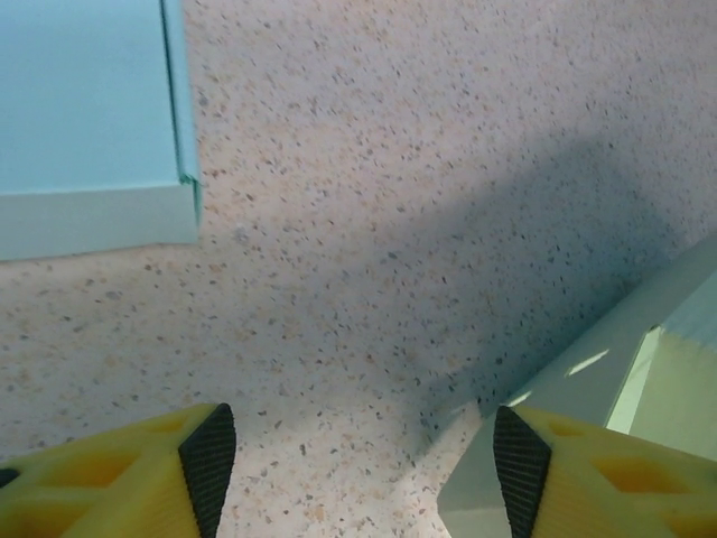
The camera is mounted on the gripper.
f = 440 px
How far does the arm still need to advance before the fingertips are even with the light blue box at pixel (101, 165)?
0.074 m.
How much should the hand move up or down, in its own frame, to line up with the light blue box?
0.038 m up.
can u tell if the light blue box is left or right of gripper
Left.
